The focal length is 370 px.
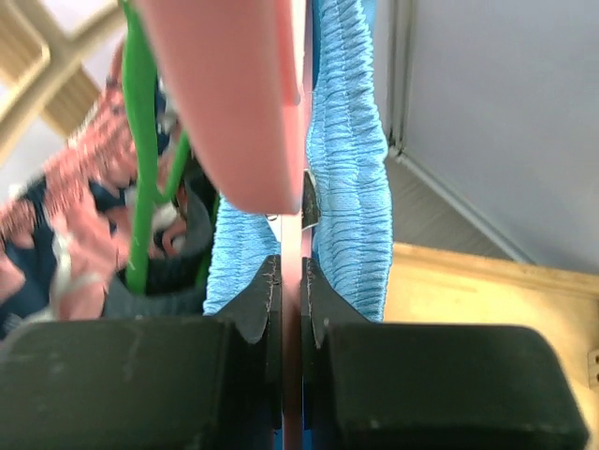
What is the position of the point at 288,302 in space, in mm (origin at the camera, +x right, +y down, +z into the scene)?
(-4, 23, 108)

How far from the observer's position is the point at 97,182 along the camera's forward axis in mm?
260

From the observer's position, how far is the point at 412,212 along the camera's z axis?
0.667m

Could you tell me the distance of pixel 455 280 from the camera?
57.7 centimetres

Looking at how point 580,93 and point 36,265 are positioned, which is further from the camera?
point 580,93

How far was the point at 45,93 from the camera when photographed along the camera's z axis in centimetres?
22.0

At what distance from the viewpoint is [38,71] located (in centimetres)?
22.0

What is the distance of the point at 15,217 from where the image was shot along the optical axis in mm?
216

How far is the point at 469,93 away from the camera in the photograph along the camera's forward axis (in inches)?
21.52

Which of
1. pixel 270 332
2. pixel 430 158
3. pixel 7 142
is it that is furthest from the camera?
pixel 430 158

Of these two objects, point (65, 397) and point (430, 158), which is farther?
point (430, 158)

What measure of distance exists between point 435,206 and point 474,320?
214 mm

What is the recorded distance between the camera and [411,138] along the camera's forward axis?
28.98 inches

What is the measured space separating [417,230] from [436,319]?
162mm

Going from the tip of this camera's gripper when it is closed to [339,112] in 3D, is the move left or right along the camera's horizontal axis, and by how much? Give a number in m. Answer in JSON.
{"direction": "right", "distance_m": 0.020}

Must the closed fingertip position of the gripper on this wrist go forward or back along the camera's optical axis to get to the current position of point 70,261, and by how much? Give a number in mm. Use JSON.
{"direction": "forward", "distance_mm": 108}

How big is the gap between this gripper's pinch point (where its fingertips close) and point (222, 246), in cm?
3.5

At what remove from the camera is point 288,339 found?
0.343 feet

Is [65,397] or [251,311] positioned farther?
[251,311]

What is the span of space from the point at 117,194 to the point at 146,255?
9.1 centimetres

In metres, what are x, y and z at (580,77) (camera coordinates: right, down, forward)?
(0.306, -0.161, 0.397)

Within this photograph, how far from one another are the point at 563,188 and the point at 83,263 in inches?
22.27

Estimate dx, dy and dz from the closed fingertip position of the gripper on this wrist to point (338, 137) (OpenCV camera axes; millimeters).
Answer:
(19, -56, 10)

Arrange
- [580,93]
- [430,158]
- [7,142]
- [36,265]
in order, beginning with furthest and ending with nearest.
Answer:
[430,158] > [580,93] > [36,265] > [7,142]

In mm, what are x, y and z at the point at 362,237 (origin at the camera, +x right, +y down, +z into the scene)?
(26, 5, 154)

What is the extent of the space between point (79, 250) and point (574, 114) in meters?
0.526

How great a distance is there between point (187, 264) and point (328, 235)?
10.5cm
